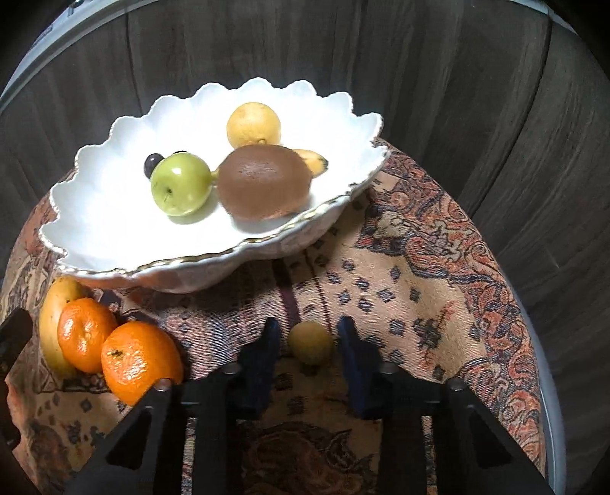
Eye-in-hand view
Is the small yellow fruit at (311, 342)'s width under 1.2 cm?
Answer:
no
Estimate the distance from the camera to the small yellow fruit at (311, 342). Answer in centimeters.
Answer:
about 10.8 cm
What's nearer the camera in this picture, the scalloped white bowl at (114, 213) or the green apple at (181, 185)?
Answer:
the green apple
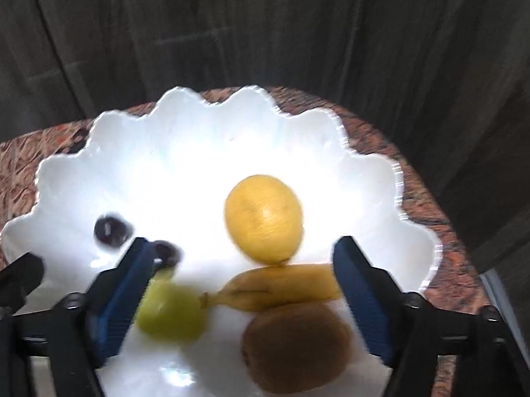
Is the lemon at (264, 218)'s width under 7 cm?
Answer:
yes
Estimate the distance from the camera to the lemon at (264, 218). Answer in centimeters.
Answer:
about 17.8 cm
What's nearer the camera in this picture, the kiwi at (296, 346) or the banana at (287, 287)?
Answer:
the kiwi
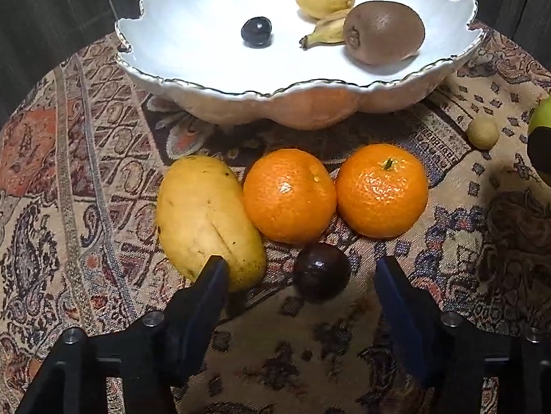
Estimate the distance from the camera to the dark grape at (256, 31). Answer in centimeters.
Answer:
about 22.9 cm
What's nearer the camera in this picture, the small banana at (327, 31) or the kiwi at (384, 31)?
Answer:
the kiwi
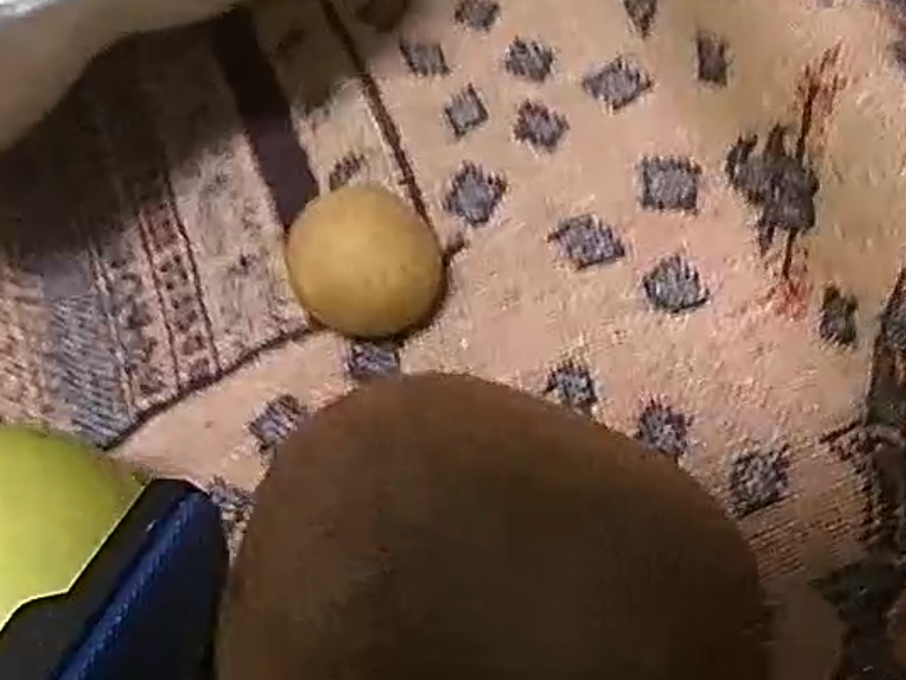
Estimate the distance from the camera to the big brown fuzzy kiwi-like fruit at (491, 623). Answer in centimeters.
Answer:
about 9.3 cm
